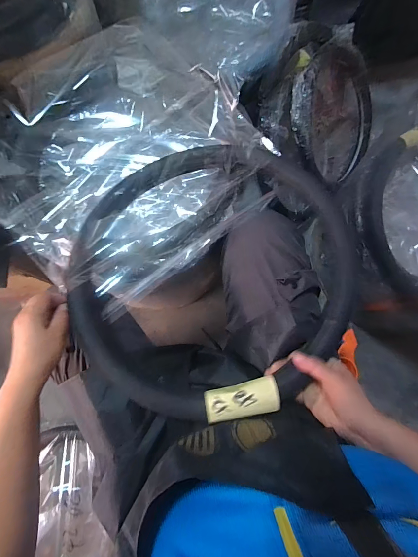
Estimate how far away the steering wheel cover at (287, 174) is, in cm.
42.8
